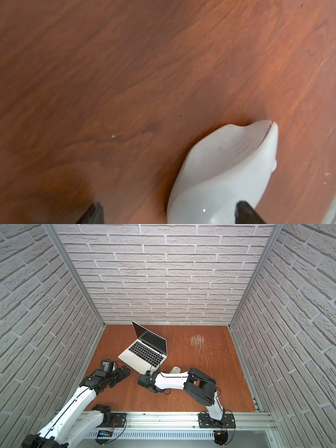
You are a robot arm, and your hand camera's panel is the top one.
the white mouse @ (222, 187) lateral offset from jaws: Right: 2.8 cm.
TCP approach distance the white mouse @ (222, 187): 2.3 cm.
